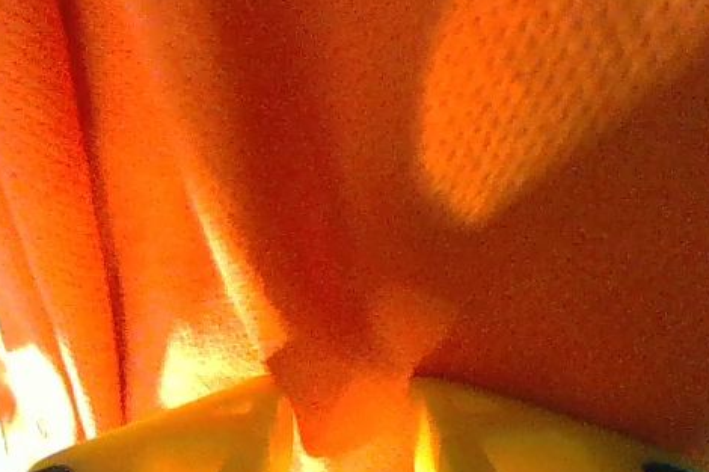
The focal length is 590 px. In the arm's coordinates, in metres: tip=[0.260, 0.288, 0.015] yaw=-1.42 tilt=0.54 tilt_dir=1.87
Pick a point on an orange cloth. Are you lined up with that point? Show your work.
Orange cloth: at (350, 104)
Where the gripper would land: (357, 398)
Gap right in the image: about -0.004 m
Gap up in the image: about 0.048 m
Image right, in the arm's axes = (cos(yaw), sin(yaw)) = (cos(-1.42), sin(-1.42)) = (0.150, -0.989)
Image up, in the arm's axes = (-sin(yaw), cos(yaw)) = (0.989, 0.150)
Move = gap right * image right + gap up * image up = -0.004 * (0.150, -0.989) + 0.048 * (0.989, 0.150) = (0.047, 0.011) m
New position = tip + move = (0.260, 0.288) + (0.047, 0.011) = (0.307, 0.299) m
Distance to move = sqrt(0.047^2 + 0.011^2) = 0.048 m
Lined up (within 0.02 m)? 0.048 >= 0.02, so no
